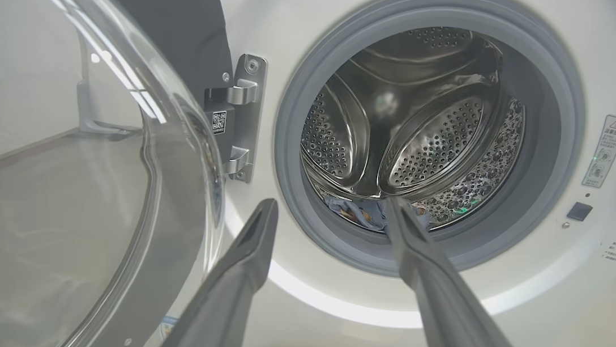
Find the drum and give the pixel. Write 'can't see it' for anything that's not in the picture.
433,139
Need depth of pixel 289,285 from the camera. Measure in cm. Digits only.
33.1
Distance of pixel 553,187 from the lens, in cm? Digits only.
24.9
